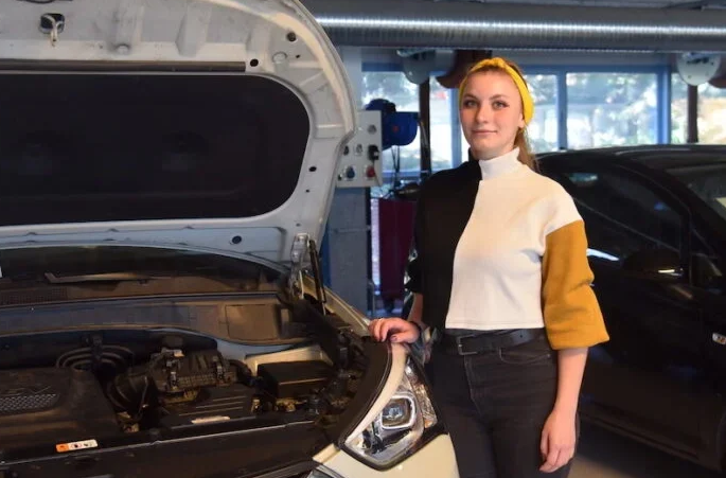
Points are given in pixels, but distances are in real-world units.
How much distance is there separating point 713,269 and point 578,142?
10193 mm

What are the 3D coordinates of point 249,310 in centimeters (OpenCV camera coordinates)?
(-34, 21, 268)

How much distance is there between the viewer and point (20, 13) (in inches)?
81.6

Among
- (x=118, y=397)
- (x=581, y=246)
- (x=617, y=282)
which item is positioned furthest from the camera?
(x=617, y=282)

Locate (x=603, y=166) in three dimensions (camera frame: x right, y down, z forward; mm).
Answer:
(1053, -317, 3995)

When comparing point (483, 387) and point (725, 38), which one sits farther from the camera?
point (725, 38)

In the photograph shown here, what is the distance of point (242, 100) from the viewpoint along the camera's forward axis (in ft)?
8.34

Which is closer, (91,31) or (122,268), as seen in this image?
(91,31)

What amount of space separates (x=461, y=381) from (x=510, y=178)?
1.57ft

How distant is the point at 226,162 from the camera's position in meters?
2.68

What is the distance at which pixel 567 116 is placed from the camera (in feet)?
42.8

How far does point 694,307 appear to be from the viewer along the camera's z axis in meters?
3.36

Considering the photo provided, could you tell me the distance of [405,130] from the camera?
639cm

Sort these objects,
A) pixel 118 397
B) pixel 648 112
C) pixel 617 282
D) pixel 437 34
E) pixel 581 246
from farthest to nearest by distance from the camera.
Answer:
pixel 648 112
pixel 437 34
pixel 617 282
pixel 118 397
pixel 581 246

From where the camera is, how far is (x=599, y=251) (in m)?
3.91

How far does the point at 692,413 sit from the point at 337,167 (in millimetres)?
1659

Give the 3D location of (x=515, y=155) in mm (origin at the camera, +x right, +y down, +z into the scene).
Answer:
(349, -193, 2080)

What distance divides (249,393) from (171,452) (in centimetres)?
42

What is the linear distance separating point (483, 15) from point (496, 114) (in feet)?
13.7

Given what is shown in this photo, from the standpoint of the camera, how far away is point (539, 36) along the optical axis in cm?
625

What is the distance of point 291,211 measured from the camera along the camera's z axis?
2787 millimetres

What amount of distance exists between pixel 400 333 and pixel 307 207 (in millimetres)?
700

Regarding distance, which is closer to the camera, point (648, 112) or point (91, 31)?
point (91, 31)
